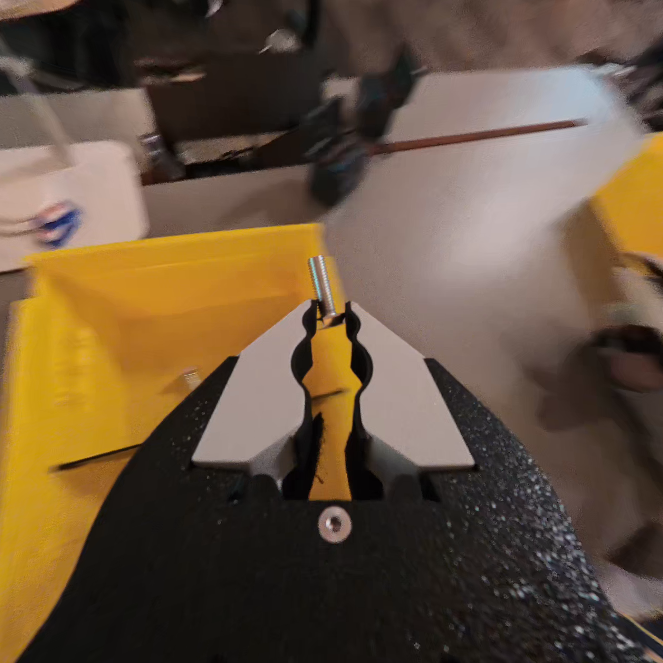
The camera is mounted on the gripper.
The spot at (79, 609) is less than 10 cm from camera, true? Yep.
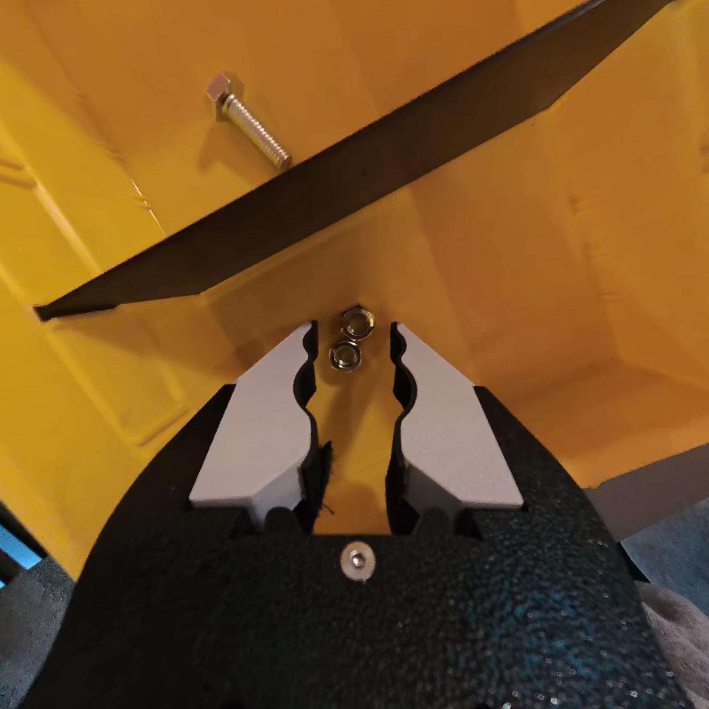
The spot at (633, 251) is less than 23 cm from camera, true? Yep.
